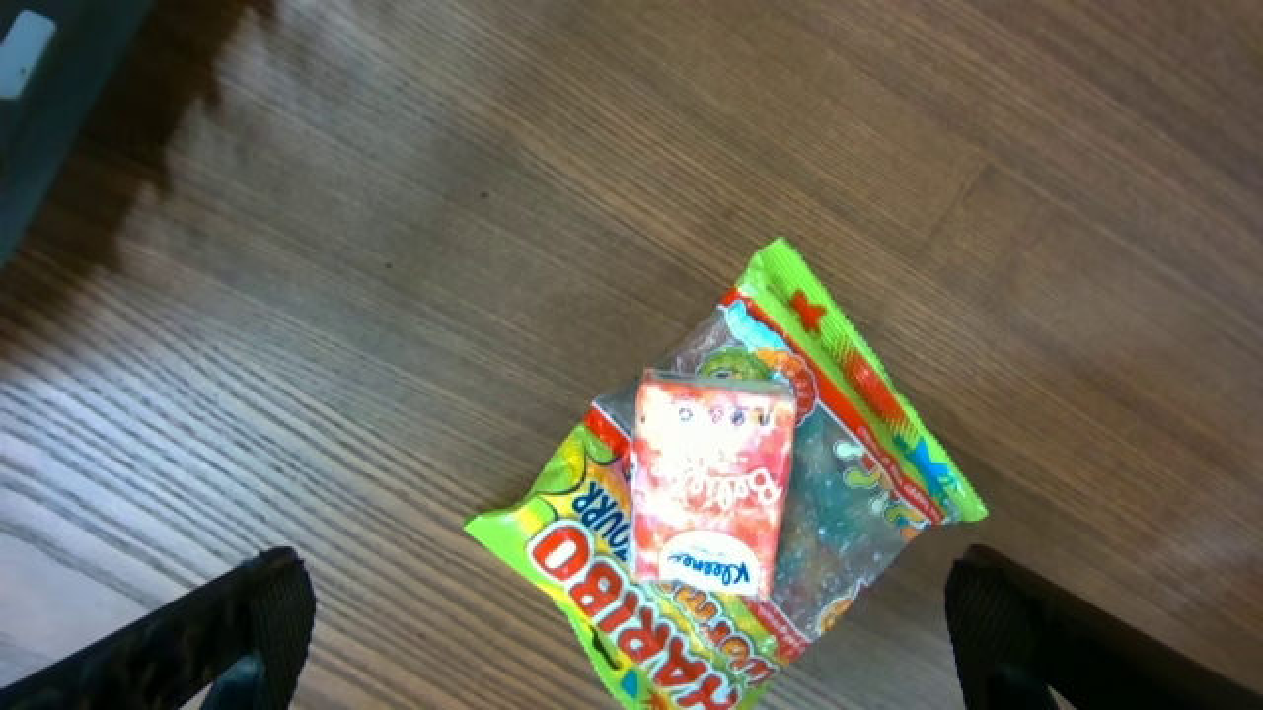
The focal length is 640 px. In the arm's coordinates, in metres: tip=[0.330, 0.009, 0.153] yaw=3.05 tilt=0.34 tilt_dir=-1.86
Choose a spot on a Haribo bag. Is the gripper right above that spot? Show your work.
Haribo bag: at (685, 647)
Going straight down, the gripper lands at: (602, 387)
Offset right in the picture ~ 0.032 m
Offset up in the picture ~ -0.097 m
Picture right, in the arm's axes = (cos(yaw), sin(yaw)) = (cos(3.05), sin(3.05)) = (-0.996, 0.091)
Picture up, in the arm's axes = (-sin(yaw), cos(yaw)) = (-0.091, -0.996)
Move = offset right * picture right + offset up * picture up = 0.032 * (-0.996, 0.091) + (-0.097) * (-0.091, -0.996) = (-0.023, 0.100) m
New position = tip + move = (0.330, 0.009) + (-0.023, 0.100) = (0.307, 0.109) m
Length of the move = sqrt((-0.023)**2 + 0.100**2) = 0.103 m
Lined up (within 0.02 m)? 0.103 >= 0.02, so no
